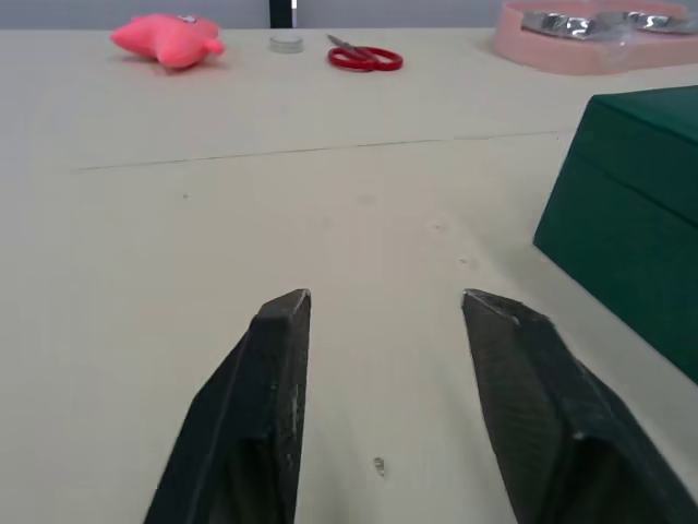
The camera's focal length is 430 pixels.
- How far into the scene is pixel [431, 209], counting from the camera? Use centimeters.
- 27.9 centimeters
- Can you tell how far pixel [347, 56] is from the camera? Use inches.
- 20.1 inches
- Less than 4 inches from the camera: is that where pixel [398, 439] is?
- no
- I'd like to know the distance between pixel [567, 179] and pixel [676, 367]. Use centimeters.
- 10.0 centimeters
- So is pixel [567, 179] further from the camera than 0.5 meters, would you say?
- no
